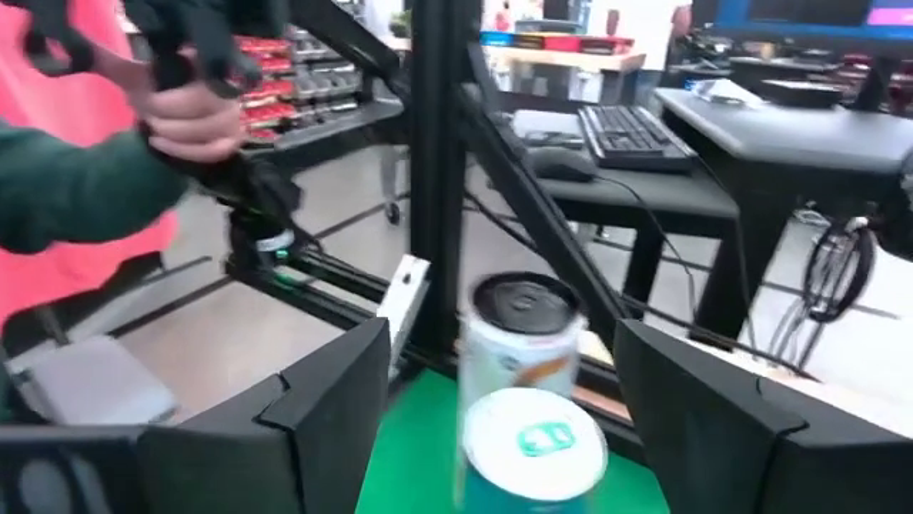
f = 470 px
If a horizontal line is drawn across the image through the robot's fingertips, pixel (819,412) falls below it.
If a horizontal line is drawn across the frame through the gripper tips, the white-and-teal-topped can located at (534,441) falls below it.
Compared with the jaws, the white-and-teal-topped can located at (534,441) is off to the right.
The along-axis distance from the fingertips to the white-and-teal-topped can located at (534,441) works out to 4.1 cm.
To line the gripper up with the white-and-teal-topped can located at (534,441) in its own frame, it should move 1.5 cm to the right and 6.7 cm down.
